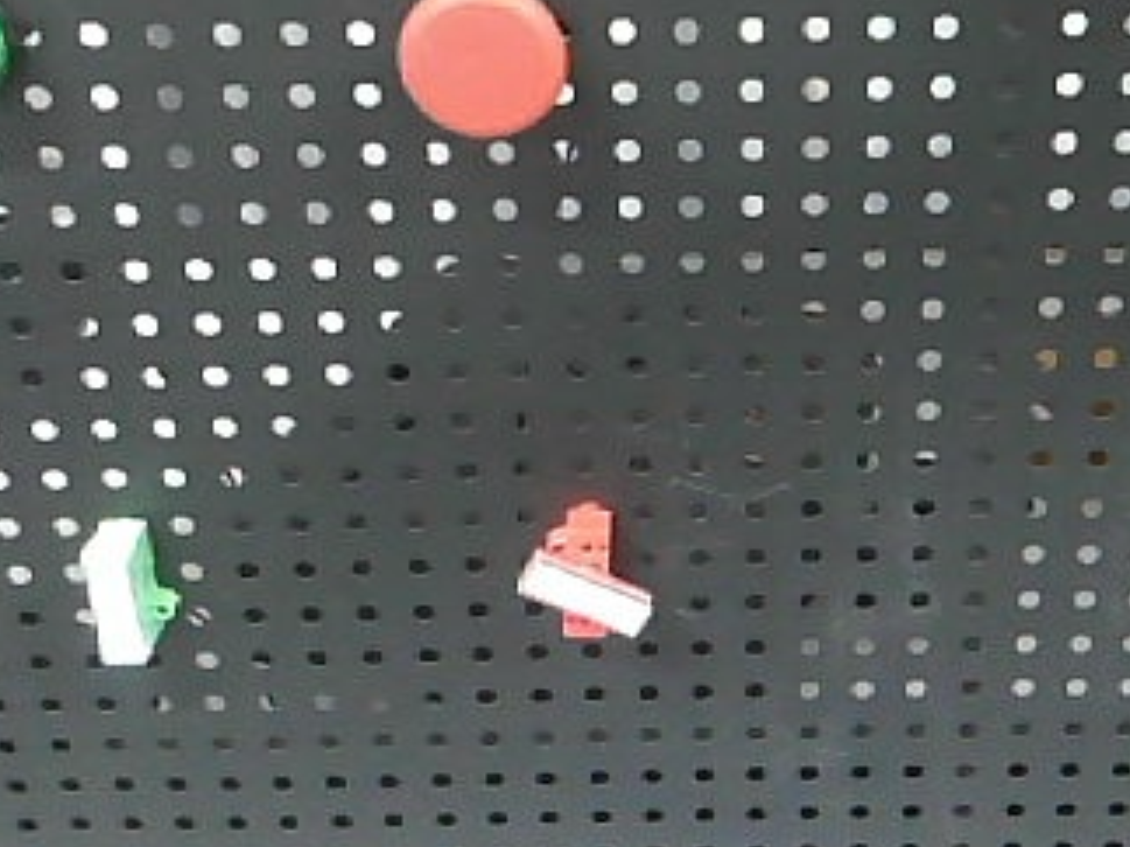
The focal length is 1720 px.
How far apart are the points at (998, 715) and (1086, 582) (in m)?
0.054
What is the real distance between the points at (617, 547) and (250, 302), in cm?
12.0
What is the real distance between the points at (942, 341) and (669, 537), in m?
0.097
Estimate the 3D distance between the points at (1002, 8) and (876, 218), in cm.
6.3
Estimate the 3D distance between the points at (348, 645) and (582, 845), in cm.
10.1
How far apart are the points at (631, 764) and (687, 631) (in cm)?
5.2
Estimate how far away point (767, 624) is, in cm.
49.8
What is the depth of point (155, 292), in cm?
44.6
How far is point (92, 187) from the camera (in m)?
0.434
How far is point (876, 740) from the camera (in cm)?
51.8
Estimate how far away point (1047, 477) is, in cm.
47.8
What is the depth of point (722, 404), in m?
0.469
